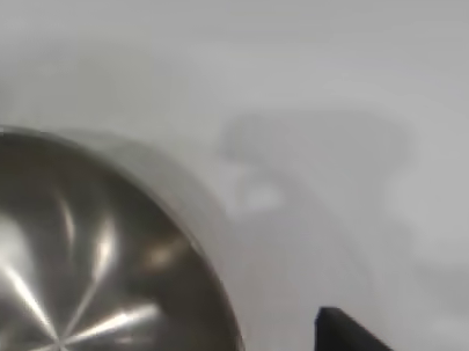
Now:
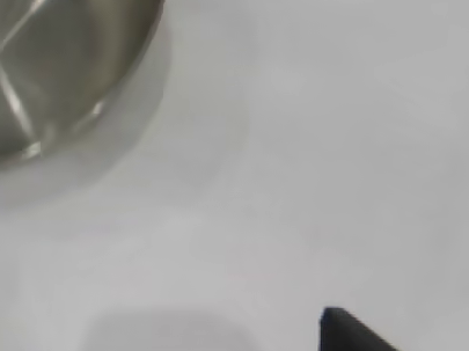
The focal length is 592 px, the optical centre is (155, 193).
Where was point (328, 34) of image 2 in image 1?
[354, 290]
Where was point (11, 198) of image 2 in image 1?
out of view
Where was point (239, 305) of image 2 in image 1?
out of view
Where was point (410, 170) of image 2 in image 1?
out of view
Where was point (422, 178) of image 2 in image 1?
out of view
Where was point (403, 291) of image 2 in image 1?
out of view
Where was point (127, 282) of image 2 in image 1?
out of view
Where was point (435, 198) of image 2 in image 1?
out of view
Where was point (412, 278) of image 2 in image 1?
out of view
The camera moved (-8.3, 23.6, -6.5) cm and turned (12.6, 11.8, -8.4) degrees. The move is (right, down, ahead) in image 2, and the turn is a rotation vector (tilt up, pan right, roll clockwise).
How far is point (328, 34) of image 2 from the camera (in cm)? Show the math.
Match in image 1: (354, 290)
Lens distortion: small
Without the rotation = (354, 290) rotated by (-12.6, -11.8, 8.4) degrees = (208, 444)
Parallax in y = 444 - 34 = 410 px
Pixels from centre = 444 - 193 = 251 px
Depth = (focal length × move down - pixels from centre × move ahead) / parallax = (592 × 23.6 - 251 × (-6.5)) / 410 = (13971.2 - (-1631.5)) / 410 = 15602.7 / 410 = 38.1 cm
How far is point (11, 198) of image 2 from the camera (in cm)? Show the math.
Match in image 1: out of view, so can't triangulate
Depth ≈ 35.4 cm
